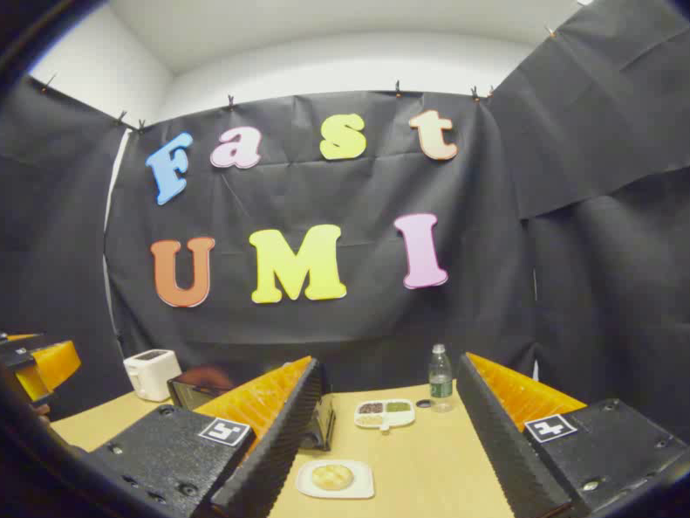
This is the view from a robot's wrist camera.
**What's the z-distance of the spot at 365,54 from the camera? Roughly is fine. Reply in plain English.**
The depth of the spot at 365,54 is 50 inches.

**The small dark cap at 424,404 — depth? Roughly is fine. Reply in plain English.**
Relative to the camera, the small dark cap at 424,404 sits at a depth of 27 inches.

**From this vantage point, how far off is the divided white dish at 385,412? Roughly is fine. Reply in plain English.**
The scene depth at the divided white dish at 385,412 is 25 inches.

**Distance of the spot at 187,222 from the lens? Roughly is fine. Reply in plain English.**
The spot at 187,222 appears at a camera distance of 40 inches.

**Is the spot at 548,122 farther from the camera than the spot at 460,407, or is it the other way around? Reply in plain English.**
Comparing the spot at 460,407 and the spot at 548,122, the more distant object is the spot at 548,122.

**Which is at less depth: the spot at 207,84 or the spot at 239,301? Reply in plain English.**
Between the spot at 207,84 and the spot at 239,301, the one that comes first in depth is the spot at 239,301.

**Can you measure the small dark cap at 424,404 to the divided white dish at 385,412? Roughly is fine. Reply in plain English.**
The straight-line distance between the small dark cap at 424,404 and the divided white dish at 385,412 is 5 inches.

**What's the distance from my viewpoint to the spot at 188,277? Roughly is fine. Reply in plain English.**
Along the camera's viewing axis, the spot at 188,277 is 39 inches out.

